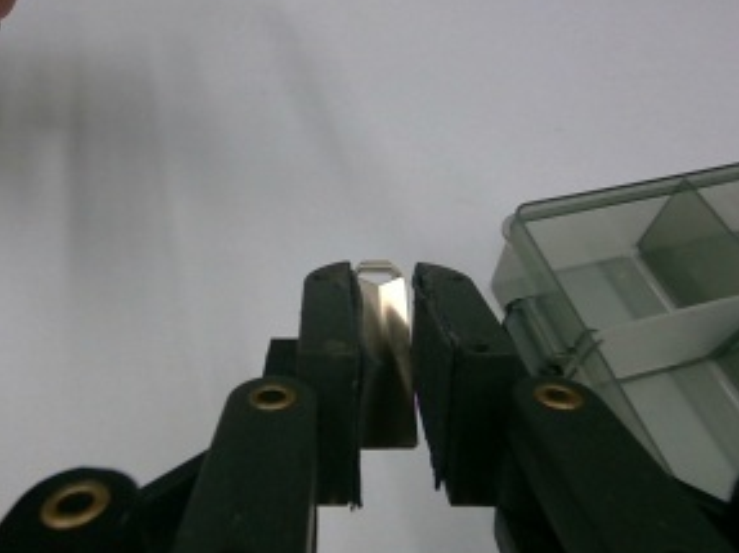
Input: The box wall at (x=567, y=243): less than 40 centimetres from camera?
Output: Yes
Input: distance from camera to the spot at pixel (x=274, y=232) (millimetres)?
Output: 221 millimetres
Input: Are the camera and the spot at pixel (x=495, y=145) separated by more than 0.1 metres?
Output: Yes
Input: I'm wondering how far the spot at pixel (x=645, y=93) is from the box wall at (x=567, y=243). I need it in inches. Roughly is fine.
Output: 5 inches
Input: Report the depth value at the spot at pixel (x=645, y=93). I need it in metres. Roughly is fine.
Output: 0.29 metres
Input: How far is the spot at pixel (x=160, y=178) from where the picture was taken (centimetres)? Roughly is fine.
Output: 24 centimetres
